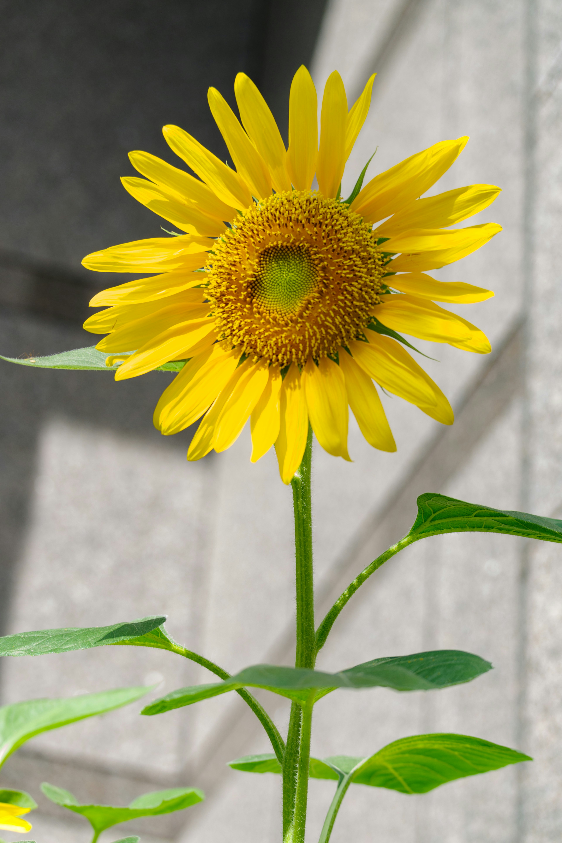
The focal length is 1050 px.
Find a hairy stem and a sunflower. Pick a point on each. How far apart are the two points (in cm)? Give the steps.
Hairy stem: pixel (303, 631), depth ≈ 36.3 cm
Sunflower: pixel (288, 279), depth ≈ 39.7 cm
Gap across the image ≈ 12.7 cm
Depth gap = 39.7 - 36.3 = 3.4 cm
Distance = √(gap across the image² + depth gap²) = √(12.7² + 3.4²) = 13.1 cm
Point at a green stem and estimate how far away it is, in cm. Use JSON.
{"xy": [244, 696], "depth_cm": 38.1}
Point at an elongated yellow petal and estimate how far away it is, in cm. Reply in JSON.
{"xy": [149, 254], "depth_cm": 39.7}
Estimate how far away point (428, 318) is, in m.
0.371
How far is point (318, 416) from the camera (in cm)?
36.4
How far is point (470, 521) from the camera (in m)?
0.389
